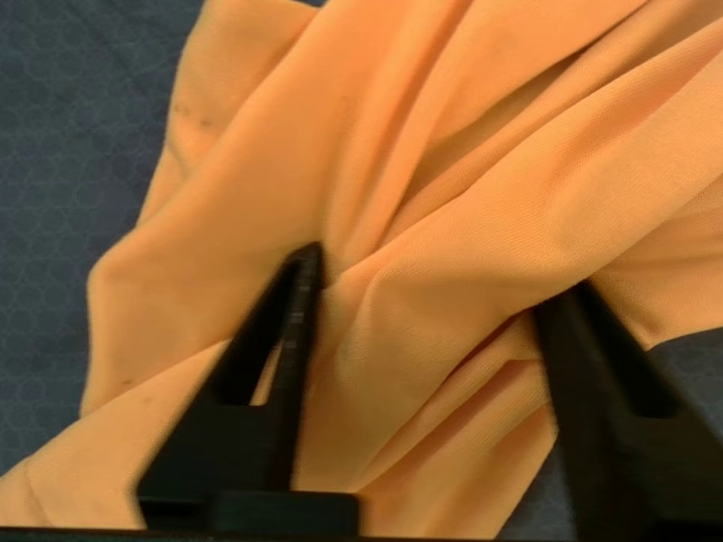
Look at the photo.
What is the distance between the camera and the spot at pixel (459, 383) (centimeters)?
12.3
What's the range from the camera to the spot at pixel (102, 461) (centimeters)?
12.8
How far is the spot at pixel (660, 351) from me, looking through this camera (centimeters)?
12.4
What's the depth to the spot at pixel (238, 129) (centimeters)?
12.0
